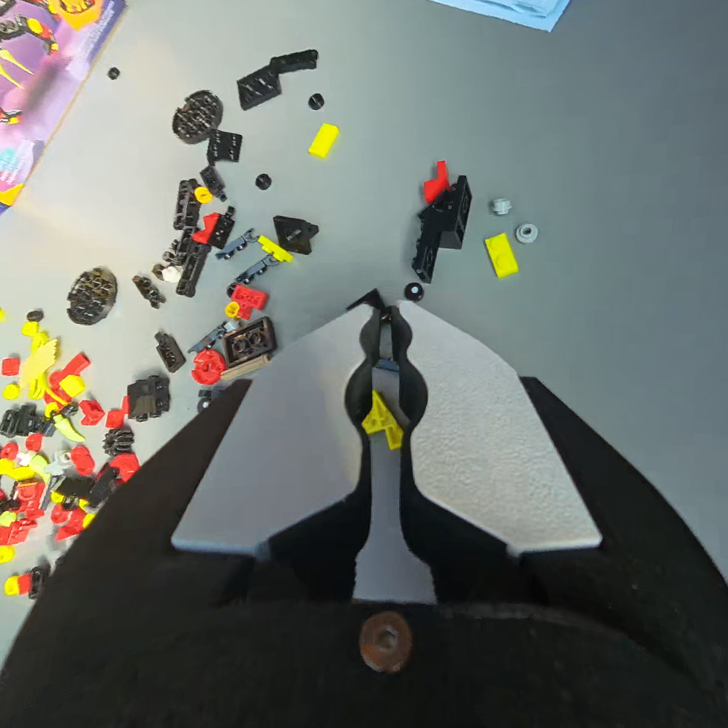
which nearer point (145,622) vs point (117,442):
point (145,622)
proximity winner point (200,321) vs point (675,212):
point (675,212)
point (145,622) ↔ point (117,442) distance:
18 cm
point (544,231) depth estimate:
16 cm
point (486,14) camera depth:
19 cm
